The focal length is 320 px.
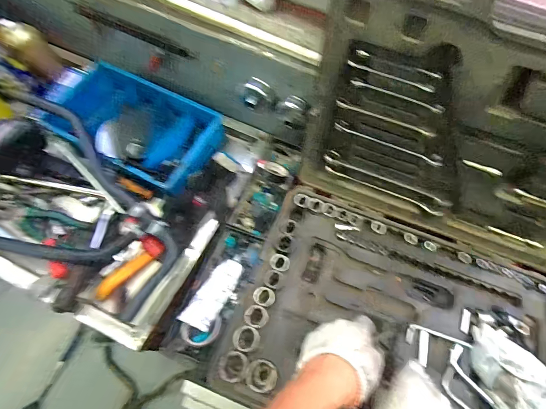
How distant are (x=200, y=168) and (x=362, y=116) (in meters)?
0.369

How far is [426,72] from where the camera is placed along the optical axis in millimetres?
405

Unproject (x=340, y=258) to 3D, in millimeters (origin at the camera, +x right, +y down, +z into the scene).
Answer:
(125, 96, 577)

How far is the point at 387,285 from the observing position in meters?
0.554

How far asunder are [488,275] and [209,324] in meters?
0.480

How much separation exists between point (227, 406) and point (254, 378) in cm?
16.0

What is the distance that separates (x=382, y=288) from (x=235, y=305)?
25.0 cm

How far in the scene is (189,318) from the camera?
52.2 centimetres

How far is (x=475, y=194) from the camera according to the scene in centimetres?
49.0

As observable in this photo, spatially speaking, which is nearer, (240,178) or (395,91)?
(395,91)

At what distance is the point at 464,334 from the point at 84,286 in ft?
2.194

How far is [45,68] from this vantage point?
857 millimetres

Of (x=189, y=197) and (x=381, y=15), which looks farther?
(x=189, y=197)

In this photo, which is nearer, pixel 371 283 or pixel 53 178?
pixel 371 283

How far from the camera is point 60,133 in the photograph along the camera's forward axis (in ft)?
2.560

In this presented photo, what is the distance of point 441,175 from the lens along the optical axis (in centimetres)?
49.6

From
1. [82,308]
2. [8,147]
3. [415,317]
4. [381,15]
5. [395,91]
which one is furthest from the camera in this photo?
[8,147]

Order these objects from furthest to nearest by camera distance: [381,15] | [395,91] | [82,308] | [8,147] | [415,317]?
[8,147] → [82,308] → [415,317] → [395,91] → [381,15]

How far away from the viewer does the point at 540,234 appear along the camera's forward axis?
50.5 cm

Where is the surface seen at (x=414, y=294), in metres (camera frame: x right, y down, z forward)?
(0.249, 0.155, 0.545)

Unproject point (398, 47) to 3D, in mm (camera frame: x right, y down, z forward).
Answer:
(167, -209, 399)

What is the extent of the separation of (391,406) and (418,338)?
12.8 centimetres

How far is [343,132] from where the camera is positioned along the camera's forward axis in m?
0.527
